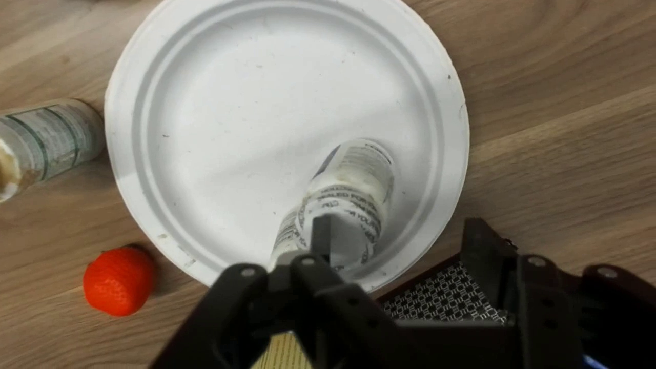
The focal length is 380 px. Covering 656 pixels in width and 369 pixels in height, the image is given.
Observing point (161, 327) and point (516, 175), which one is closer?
point (516, 175)

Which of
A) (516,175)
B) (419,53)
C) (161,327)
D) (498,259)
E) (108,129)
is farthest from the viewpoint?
(161,327)

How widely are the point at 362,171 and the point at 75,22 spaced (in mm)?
193

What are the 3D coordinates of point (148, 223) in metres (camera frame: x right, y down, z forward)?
(-0.119, 0.024, 0.248)

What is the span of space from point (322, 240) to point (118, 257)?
182mm

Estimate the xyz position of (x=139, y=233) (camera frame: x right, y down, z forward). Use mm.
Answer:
(-139, 34, 274)

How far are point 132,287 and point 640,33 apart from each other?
345 mm

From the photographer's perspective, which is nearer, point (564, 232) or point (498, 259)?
point (498, 259)

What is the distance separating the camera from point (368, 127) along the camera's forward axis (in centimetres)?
23.7

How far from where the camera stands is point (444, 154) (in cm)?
22.5

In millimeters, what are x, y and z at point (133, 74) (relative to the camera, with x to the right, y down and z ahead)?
(-111, -64, 212)

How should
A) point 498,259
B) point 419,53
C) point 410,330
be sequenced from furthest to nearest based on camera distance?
point 419,53
point 498,259
point 410,330

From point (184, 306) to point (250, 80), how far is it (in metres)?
0.19

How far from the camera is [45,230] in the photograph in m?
0.28

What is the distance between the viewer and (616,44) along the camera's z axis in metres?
0.22

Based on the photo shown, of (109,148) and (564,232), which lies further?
(564,232)

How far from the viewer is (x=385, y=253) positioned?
25.7 cm

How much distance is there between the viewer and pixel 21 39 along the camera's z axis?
22.7cm

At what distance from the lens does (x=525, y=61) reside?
222 mm

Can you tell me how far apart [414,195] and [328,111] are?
0.08m

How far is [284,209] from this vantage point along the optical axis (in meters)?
0.26

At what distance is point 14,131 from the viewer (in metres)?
0.18

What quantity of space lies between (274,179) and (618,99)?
218 millimetres
